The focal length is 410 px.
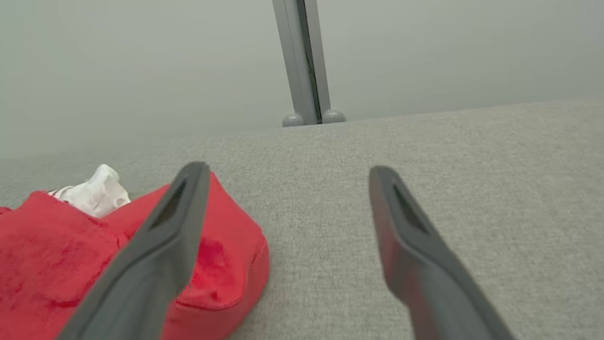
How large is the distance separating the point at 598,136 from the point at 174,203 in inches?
12.92

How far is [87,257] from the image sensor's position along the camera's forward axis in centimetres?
20.1

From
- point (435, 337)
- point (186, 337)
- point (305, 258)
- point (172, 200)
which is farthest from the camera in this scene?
point (305, 258)

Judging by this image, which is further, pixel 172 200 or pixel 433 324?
pixel 172 200

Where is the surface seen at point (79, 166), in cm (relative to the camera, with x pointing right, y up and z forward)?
(-22.7, 0.4, 40.7)

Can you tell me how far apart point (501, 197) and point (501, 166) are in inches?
1.47

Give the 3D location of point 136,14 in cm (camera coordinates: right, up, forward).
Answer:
(-26.5, 24.8, 63.0)

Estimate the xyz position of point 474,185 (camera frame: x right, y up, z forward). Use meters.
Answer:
(0.113, -0.010, 0.270)

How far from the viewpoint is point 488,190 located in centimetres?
26.4

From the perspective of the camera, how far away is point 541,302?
192 mm

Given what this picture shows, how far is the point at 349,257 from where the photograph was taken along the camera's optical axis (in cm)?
23.1

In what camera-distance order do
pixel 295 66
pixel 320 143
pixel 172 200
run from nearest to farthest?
pixel 172 200
pixel 320 143
pixel 295 66

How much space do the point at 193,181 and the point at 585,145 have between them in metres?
0.303

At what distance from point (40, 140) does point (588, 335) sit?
2.980 ft

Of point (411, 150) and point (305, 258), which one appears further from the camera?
point (411, 150)

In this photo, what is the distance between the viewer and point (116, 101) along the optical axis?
0.722 m

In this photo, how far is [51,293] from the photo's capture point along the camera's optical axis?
7.65 inches

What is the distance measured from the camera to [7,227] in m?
0.200

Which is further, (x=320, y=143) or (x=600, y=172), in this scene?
(x=320, y=143)

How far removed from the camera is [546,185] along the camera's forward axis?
0.261m

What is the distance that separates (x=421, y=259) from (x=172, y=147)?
0.367 m

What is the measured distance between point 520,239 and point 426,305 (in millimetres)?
180

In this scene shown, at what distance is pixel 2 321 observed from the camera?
0.621 feet
